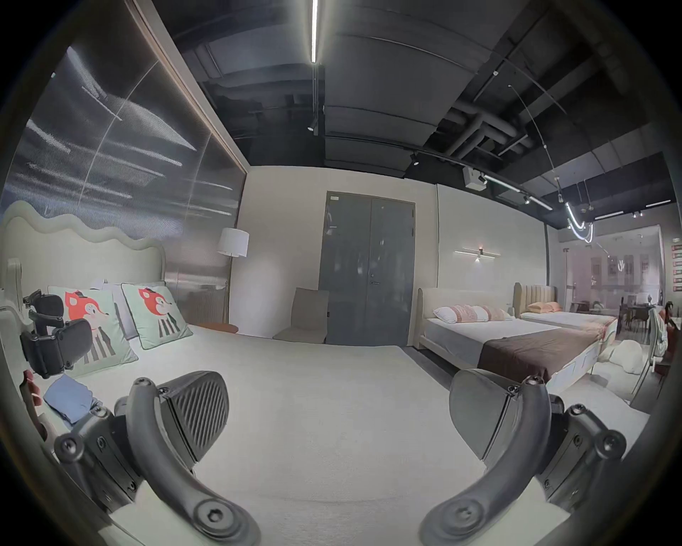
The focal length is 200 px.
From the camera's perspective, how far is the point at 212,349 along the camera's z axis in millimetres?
933

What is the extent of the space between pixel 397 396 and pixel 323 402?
295 millimetres

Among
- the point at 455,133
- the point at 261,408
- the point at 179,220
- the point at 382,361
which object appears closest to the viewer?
the point at 261,408

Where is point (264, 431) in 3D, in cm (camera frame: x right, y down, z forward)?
(-21.5, 44.0, 42.9)

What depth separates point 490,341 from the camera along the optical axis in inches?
55.96

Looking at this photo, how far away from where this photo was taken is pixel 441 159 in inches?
125.93

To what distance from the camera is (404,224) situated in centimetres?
306.4

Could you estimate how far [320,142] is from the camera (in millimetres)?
2996

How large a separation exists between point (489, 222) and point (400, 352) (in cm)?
352.7

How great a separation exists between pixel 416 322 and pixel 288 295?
1989 millimetres

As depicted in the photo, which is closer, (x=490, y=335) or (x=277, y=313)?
(x=490, y=335)

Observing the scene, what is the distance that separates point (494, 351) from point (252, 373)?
177.1 centimetres

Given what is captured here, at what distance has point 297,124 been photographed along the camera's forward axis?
9.803ft

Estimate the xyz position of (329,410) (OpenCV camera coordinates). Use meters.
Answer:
(-0.040, 0.461, 0.587)

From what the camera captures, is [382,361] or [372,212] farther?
[372,212]

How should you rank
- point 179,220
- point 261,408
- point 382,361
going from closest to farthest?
point 261,408, point 382,361, point 179,220

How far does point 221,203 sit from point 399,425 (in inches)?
115.70

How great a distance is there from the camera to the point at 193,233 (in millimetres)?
1796

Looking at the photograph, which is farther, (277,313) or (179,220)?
(277,313)

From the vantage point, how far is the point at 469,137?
97.89 inches

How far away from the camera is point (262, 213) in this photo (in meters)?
2.869

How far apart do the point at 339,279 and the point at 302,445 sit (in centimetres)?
257.0

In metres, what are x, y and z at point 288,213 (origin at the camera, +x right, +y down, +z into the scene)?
(-0.790, -0.912, 2.906)
